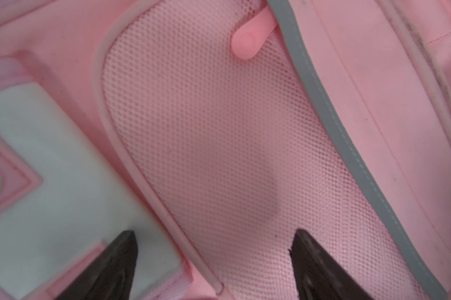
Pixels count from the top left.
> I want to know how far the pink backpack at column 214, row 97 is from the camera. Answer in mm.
103 mm
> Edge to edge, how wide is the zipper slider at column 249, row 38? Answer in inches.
0.5 in
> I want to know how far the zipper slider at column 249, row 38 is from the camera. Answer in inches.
3.9 in
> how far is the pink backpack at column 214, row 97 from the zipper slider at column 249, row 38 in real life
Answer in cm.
3.1 cm
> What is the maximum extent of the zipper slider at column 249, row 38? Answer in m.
0.026 m
